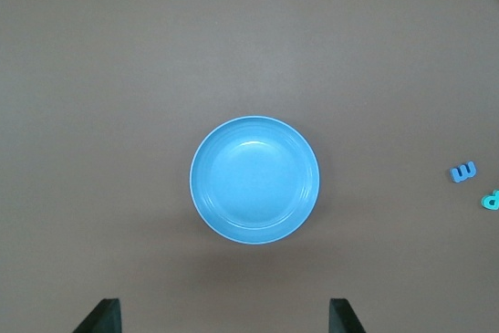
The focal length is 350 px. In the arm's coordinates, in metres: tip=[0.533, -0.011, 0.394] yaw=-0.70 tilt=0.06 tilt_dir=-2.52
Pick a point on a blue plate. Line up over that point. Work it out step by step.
Blue plate: pixel (254, 168)
Spot straight below the gripper: (245, 175)
Gap right in the picture: about 0.015 m
Gap up in the picture: about 0.011 m
Picture right, in the arm's axes = (cos(yaw), sin(yaw)) = (cos(-0.70), sin(-0.70)) = (0.765, -0.644)
Picture up, in the arm's axes = (-sin(yaw), cos(yaw)) = (0.644, 0.765)
Move = gap right * picture right + gap up * picture up = 0.015 * (0.765, -0.644) + 0.011 * (0.644, 0.765) = (0.019, -0.001) m
Target = tip + move = (0.533, -0.011) + (0.019, -0.001) = (0.552, -0.012) m
Length of the move = sqrt(0.019^2 + (-0.001)^2) = 0.019 m
Lined up before moving (within 0.02 m)? 0.019 < 0.02, so yes
